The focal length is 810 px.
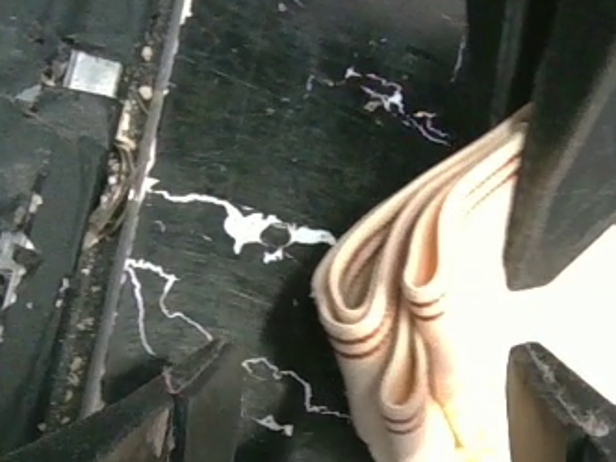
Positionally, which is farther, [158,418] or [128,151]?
[128,151]

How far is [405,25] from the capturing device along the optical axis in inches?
8.41

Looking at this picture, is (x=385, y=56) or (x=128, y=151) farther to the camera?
(x=385, y=56)

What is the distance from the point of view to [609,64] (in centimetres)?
14.4

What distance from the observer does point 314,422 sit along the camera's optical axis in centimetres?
17.4

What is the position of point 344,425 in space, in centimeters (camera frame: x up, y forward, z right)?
(-4.3, 17.7, 0.8)

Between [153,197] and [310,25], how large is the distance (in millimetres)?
61

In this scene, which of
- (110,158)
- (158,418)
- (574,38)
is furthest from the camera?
(110,158)

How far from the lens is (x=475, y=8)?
18.2cm

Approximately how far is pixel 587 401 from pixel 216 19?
0.128 m

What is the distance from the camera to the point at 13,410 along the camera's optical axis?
0.155m

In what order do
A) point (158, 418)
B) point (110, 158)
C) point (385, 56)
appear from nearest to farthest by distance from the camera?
point (158, 418)
point (110, 158)
point (385, 56)

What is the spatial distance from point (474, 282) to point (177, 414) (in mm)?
81

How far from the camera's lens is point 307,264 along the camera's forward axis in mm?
184

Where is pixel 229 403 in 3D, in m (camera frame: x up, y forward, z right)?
(-0.029, 0.136, -0.013)

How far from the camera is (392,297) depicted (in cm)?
16.2

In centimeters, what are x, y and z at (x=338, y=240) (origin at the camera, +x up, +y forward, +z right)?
(-0.2, 17.2, 0.7)

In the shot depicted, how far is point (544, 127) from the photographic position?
16.2 centimetres

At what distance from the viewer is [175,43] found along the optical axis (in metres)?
0.187

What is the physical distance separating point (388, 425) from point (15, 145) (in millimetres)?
93

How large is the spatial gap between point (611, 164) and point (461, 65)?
0.063 metres

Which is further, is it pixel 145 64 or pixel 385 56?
pixel 385 56

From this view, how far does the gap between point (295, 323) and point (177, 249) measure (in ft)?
0.099
